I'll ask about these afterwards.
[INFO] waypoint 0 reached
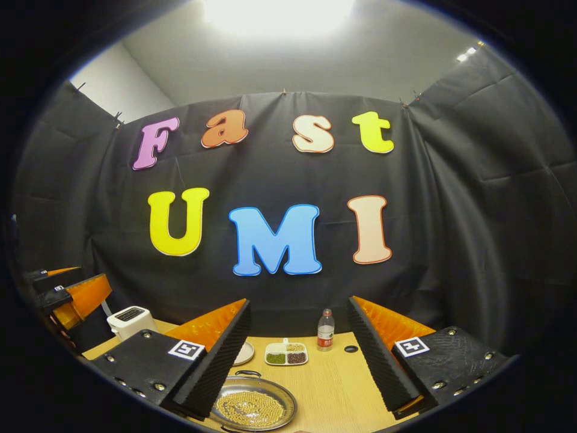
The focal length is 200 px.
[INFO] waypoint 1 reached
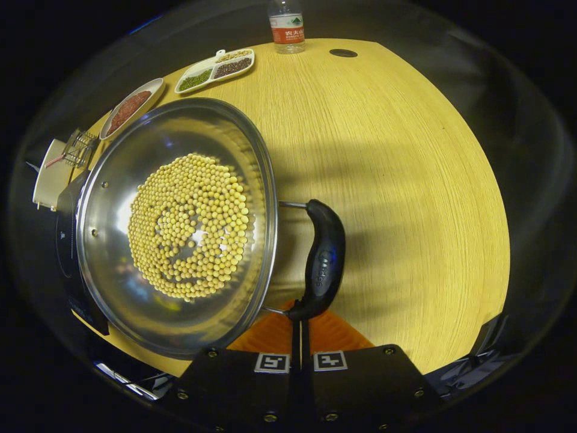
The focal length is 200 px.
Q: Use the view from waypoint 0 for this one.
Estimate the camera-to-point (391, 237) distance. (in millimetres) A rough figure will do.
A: 709
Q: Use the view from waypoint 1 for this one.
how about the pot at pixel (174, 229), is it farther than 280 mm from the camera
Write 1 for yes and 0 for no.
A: 0
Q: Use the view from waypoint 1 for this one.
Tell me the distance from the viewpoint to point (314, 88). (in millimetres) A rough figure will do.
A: 213
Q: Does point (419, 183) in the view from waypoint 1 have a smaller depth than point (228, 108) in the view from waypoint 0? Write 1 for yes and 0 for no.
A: 1
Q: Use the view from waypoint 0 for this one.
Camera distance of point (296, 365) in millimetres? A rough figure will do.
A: 475
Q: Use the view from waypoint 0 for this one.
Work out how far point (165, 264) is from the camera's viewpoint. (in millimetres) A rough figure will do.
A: 685
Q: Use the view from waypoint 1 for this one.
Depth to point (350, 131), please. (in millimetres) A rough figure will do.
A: 189
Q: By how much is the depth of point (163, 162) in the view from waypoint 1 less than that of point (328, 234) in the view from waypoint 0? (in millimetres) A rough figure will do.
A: 520
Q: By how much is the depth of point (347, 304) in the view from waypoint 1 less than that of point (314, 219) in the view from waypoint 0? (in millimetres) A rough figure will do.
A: 581
